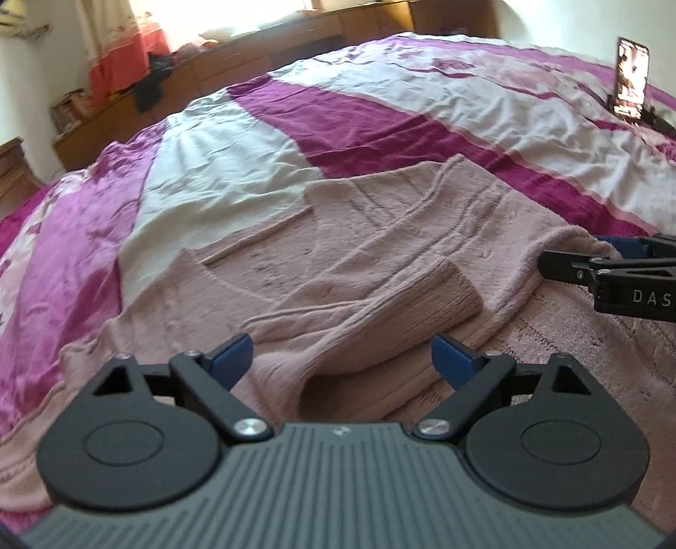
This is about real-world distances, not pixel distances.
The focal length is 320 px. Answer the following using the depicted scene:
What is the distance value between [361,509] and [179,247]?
35.5 cm

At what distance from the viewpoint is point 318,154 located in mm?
392

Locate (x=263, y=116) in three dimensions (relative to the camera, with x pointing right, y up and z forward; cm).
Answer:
(-17.1, 31.3, 61.6)

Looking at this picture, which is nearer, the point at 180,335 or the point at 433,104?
the point at 180,335

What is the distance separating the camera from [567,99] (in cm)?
36.8

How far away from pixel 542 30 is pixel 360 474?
2222 mm

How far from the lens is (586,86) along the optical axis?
39.2cm

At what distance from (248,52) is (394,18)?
1.108 metres

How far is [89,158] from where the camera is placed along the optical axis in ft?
5.215

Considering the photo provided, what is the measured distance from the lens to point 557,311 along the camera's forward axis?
0.159 meters

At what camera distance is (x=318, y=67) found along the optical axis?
1005 millimetres

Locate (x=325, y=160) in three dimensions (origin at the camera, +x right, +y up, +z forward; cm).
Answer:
(-2.2, 12.7, 38.5)

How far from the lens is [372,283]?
222 millimetres

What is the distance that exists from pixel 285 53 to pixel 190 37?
2.626ft

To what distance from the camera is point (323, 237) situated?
280 millimetres

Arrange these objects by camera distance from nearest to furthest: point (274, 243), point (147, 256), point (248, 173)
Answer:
point (274, 243)
point (147, 256)
point (248, 173)

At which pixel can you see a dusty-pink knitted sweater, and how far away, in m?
[351,237], 0.273 m

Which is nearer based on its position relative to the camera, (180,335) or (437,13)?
(180,335)
